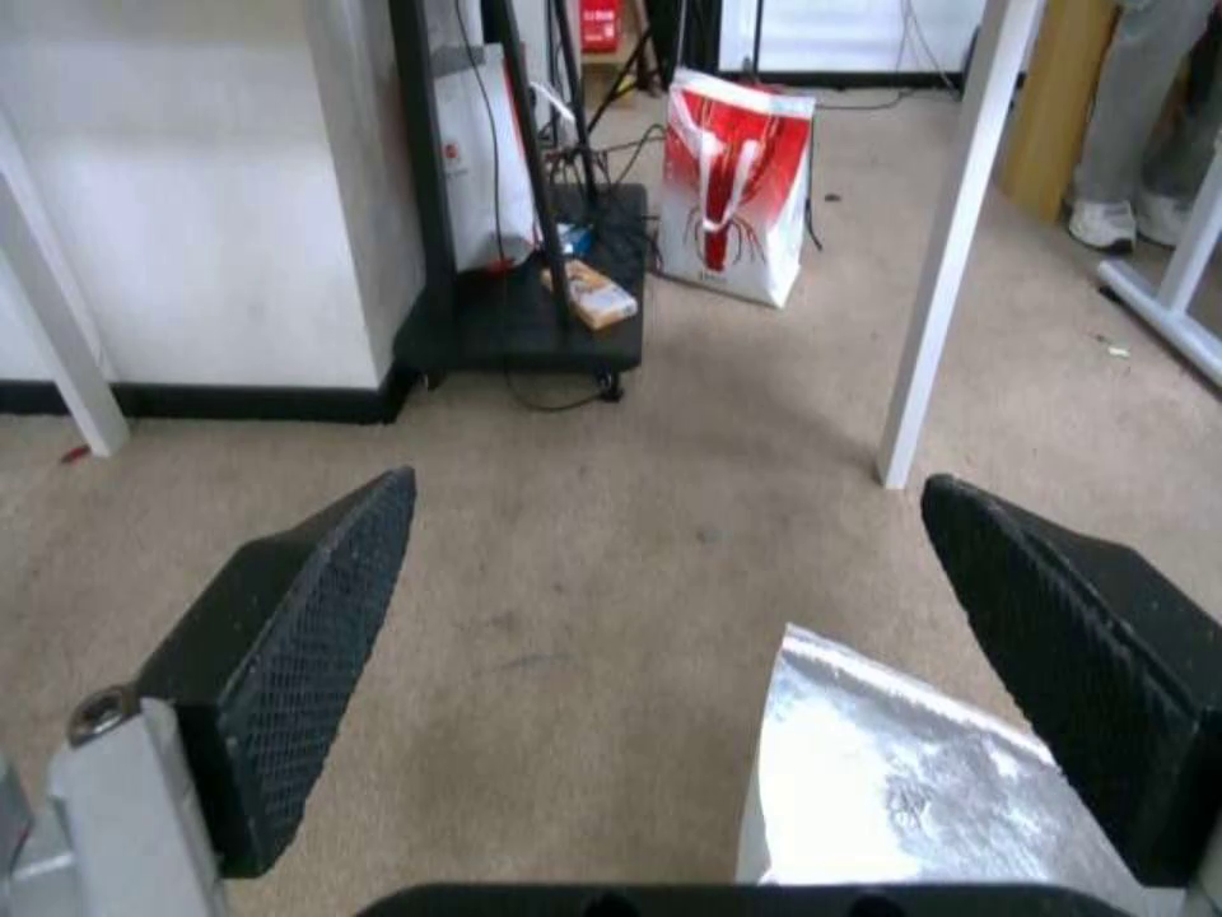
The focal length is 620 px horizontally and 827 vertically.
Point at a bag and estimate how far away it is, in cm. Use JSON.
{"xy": [736, 182], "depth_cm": 117.2}
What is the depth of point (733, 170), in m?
1.168
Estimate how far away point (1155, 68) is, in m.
1.302
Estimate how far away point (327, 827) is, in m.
0.566
